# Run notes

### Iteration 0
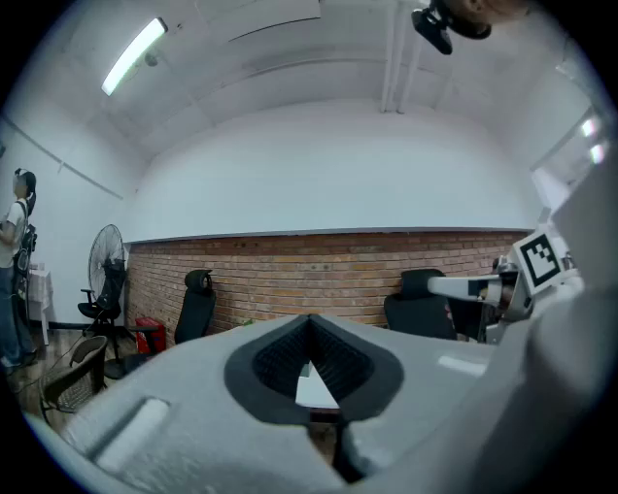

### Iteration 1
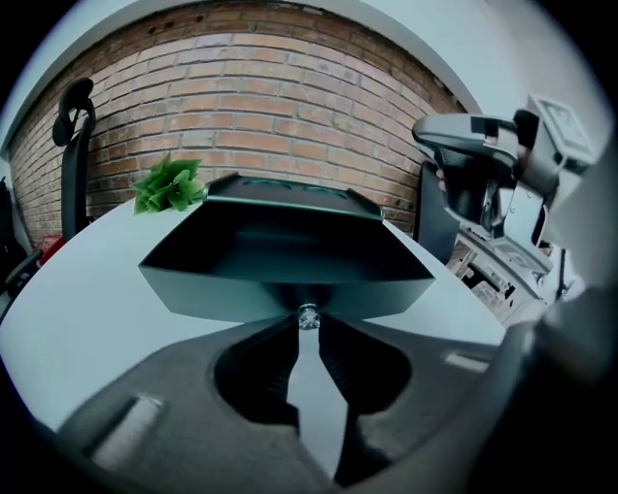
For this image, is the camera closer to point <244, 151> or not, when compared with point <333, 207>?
No
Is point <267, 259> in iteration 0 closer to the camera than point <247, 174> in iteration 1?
No
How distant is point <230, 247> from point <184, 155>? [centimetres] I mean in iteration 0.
156 centimetres
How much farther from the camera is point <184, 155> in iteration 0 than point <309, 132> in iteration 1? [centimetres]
97 centimetres
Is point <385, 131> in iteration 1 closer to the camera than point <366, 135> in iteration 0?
Yes
